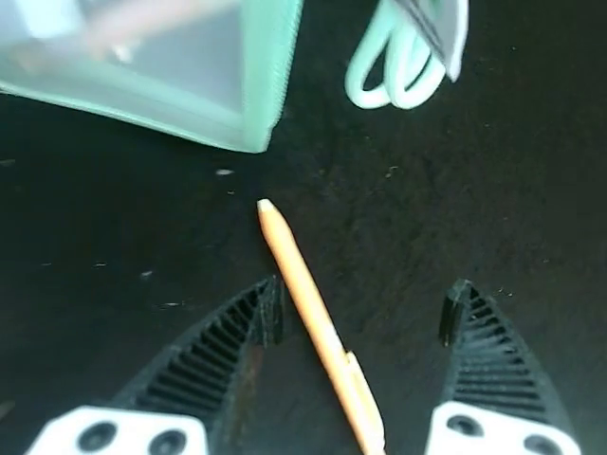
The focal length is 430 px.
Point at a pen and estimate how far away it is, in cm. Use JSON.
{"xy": [342, 367], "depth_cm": 22.1}
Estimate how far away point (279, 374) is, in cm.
22.3
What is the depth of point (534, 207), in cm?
26.8
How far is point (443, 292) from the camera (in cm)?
24.8
